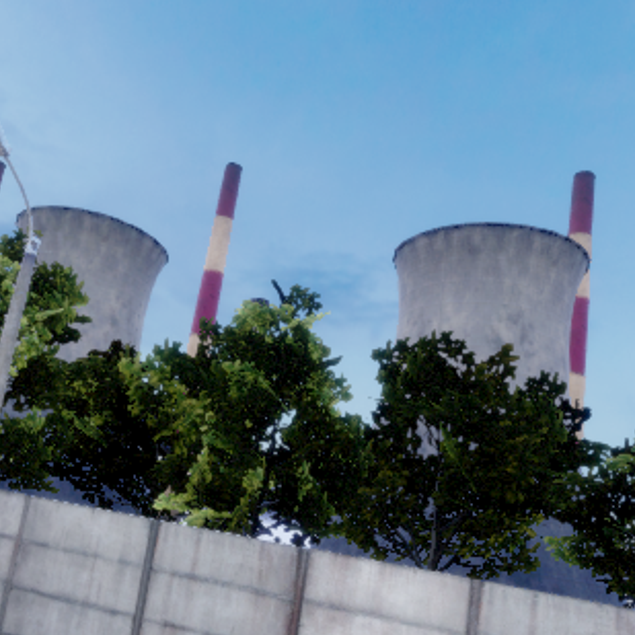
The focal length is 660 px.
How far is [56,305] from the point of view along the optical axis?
19.0 metres

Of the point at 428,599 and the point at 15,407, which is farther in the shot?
the point at 15,407

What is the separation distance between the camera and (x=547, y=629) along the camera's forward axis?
37.1ft

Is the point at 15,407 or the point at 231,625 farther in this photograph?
the point at 15,407

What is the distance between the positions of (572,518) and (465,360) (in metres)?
4.98

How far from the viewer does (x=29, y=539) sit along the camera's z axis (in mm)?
12726

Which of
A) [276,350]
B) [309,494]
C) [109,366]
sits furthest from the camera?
[109,366]

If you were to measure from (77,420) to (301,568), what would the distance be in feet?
26.9

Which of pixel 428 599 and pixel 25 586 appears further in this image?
pixel 25 586

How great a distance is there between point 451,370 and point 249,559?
7501mm

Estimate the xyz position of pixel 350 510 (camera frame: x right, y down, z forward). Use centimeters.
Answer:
(68, 464, 1540)

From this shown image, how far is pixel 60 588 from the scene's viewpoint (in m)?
12.3

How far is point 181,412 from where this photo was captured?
53.8 feet

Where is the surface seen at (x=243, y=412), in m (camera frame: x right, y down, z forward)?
(-1.98, 2.51, 16.59)

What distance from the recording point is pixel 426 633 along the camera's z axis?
37.6ft

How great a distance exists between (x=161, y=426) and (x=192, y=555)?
19.5ft

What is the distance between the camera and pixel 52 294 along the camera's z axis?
773 inches

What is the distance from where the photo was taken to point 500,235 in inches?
3330

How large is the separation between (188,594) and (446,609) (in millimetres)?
4756

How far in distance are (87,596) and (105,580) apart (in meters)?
0.51

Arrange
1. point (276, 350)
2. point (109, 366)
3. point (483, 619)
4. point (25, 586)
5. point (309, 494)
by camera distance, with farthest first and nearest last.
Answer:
point (109, 366) → point (276, 350) → point (309, 494) → point (25, 586) → point (483, 619)

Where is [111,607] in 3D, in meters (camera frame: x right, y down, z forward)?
(-4.10, 5.79, 12.12)

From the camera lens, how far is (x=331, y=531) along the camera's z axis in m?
15.5
